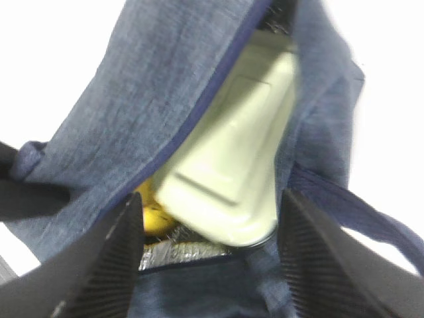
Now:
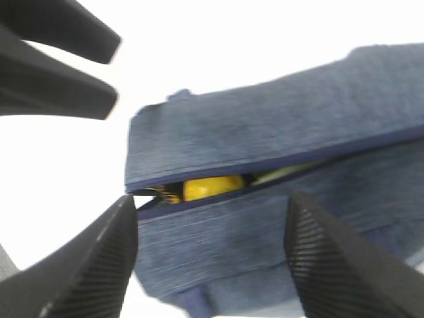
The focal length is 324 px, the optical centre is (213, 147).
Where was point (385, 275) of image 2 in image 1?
on the gripper
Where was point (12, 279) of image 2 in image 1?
on the gripper
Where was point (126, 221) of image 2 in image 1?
on the gripper
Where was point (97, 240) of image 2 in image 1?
on the gripper
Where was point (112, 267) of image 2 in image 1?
on the gripper
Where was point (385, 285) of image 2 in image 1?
on the gripper
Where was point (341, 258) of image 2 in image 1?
on the gripper
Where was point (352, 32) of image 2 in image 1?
out of view
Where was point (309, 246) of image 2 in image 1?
on the gripper
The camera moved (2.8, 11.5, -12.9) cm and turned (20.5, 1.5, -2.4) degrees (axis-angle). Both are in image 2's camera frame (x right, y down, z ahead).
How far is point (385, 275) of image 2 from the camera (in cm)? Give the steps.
In image 1: it moves with the camera, so can't triangulate
Estimated depth ≈ 6.9 cm
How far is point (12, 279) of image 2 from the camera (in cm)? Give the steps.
In image 1: it moves with the camera, so can't triangulate
Estimated depth ≈ 6.8 cm
